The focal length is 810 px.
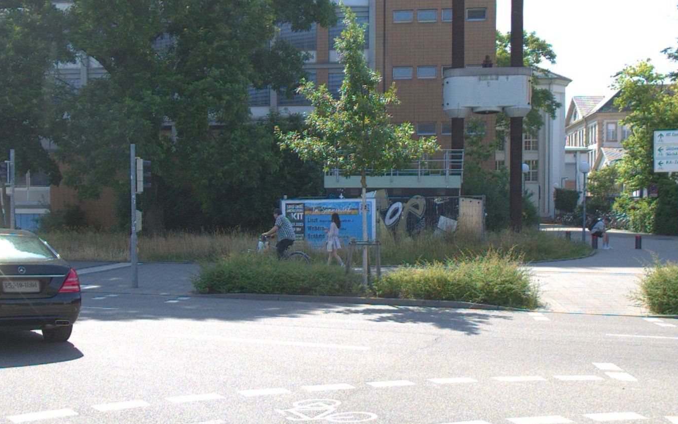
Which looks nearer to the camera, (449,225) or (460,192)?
(449,225)

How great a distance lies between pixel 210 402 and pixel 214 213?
33510mm

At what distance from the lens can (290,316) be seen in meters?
14.5

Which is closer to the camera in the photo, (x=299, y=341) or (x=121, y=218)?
(x=299, y=341)

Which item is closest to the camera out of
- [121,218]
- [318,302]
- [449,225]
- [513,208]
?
[318,302]

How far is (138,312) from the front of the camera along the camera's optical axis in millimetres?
14818

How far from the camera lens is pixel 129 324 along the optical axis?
13.1 meters

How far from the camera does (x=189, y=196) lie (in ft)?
142

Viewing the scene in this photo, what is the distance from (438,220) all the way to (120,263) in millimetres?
10891

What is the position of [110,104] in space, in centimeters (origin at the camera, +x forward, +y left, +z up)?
(2883, 818, 367)

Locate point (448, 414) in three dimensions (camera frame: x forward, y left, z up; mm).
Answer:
(6848, -922, -1616)

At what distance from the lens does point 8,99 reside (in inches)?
1060

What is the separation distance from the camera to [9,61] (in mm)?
26942

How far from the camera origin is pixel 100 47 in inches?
1095

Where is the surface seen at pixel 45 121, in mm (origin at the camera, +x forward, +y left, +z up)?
(27822, 10185, 3009)

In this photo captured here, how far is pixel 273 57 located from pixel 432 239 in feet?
42.9

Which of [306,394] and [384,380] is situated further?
[384,380]

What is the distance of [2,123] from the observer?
2963 cm

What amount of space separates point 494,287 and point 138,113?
1609cm

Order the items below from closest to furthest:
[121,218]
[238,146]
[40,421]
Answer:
[40,421]
[238,146]
[121,218]

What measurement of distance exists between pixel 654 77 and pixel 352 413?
169 feet

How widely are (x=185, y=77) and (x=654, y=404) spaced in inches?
1029

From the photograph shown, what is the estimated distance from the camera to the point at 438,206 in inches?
1111
